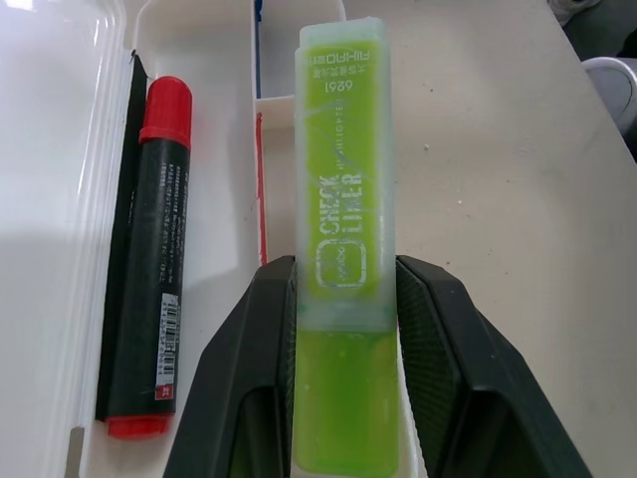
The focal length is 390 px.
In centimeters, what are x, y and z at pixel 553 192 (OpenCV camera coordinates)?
(8.8, -1.8, 14.4)

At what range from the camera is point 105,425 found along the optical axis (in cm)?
10.4

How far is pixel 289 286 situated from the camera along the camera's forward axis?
8.1 centimetres

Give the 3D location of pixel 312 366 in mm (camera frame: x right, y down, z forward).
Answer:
(-1, 31, 95)

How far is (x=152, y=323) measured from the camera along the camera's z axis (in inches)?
4.29

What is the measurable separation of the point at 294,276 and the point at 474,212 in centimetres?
8.1

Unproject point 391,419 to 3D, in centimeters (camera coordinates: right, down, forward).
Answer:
(1.8, 4.3, 9.3)

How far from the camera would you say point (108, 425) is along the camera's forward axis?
101 millimetres

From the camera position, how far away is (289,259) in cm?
9.9

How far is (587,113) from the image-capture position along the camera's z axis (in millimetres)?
159

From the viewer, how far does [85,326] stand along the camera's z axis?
0.364ft

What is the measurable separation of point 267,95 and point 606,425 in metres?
0.16

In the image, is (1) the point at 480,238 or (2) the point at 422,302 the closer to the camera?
(2) the point at 422,302

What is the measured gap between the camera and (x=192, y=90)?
6.08 inches

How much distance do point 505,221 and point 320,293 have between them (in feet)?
0.27

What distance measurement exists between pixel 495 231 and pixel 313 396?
0.09 m

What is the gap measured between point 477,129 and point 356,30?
0.07 m

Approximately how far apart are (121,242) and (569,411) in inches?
5.67

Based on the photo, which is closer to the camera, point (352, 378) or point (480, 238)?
point (352, 378)

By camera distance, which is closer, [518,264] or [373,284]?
[373,284]

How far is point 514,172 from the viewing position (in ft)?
0.48
